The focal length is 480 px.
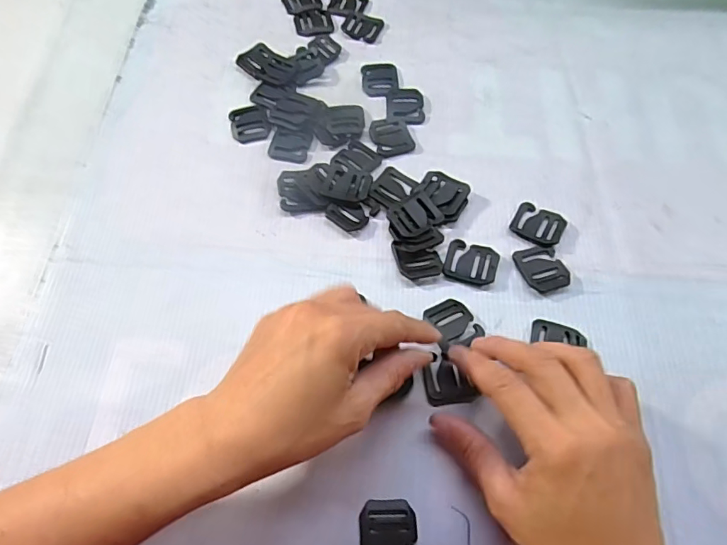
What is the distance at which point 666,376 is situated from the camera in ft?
1.031

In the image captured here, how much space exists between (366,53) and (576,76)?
0.600ft

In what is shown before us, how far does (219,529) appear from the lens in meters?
0.258

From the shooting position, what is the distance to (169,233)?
342 millimetres

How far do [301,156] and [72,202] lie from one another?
0.176 meters

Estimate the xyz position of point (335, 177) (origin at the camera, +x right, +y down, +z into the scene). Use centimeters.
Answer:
(-2.1, -7.1, 36.4)

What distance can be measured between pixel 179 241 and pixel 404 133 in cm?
19.5

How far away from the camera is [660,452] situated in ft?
0.970

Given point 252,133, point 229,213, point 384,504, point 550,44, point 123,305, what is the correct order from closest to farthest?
point 384,504
point 123,305
point 229,213
point 252,133
point 550,44

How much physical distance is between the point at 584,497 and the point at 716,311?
0.187 meters

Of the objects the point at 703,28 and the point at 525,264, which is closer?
the point at 525,264

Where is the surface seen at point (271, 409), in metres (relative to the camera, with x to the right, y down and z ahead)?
(-0.042, 0.061, 0.215)

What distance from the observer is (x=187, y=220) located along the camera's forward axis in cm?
34.8

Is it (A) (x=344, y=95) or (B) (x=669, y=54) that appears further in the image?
(B) (x=669, y=54)

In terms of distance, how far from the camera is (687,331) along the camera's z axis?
326mm

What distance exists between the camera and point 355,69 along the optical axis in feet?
1.398

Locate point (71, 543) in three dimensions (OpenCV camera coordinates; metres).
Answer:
(-0.123, 0.114, 0.196)

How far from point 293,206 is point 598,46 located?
0.316 metres

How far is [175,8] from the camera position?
45.7cm

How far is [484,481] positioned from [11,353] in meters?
0.296

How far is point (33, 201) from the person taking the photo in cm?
35.1

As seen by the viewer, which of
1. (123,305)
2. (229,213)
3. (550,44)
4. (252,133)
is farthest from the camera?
(550,44)

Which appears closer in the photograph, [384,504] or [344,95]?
[384,504]
